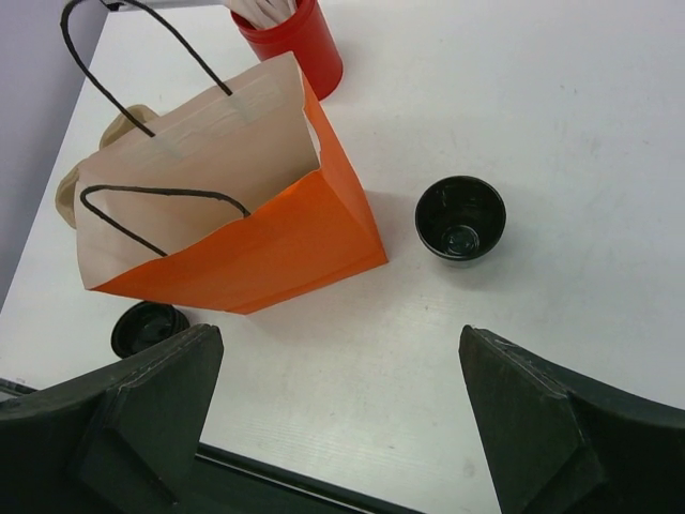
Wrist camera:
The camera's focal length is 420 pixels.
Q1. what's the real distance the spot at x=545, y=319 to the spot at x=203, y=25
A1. 73.1 cm

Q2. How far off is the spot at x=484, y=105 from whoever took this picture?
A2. 56.1 cm

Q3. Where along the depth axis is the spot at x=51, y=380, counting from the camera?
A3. 64.1 cm

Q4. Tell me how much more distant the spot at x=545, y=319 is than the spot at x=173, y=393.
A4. 37.0 cm

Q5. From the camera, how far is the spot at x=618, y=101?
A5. 51.4 cm

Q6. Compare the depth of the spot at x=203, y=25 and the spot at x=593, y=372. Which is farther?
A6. the spot at x=203, y=25

